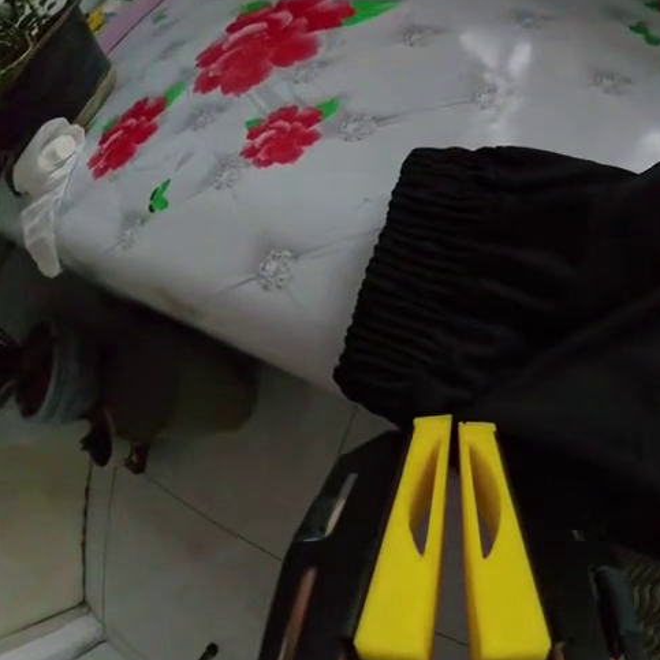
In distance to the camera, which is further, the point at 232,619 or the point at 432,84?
the point at 232,619

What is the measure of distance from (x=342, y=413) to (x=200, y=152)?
854mm

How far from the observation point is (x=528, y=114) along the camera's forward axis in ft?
0.900

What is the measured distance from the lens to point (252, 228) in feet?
1.068

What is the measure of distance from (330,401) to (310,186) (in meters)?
0.882

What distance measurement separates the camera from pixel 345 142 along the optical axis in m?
0.323

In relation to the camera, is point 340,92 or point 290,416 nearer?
point 340,92

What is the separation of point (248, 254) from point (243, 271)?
0.54 inches

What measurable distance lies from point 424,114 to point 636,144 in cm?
17.9

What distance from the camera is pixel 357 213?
29.3 cm

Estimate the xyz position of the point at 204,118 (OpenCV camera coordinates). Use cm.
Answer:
(-15.2, -23.4, 40.8)

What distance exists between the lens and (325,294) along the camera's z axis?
0.285 meters

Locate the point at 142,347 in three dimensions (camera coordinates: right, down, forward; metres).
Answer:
(-0.467, 0.024, 0.940)

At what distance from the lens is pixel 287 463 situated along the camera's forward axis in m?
1.135

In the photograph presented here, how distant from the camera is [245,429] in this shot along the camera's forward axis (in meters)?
1.218

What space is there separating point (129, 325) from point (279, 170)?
2.651 ft

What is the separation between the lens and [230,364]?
43.75 inches

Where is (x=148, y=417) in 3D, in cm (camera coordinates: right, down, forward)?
(-45.1, 18.4, 90.4)

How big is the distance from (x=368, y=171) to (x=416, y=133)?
53mm

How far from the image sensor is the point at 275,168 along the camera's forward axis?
1.110 feet
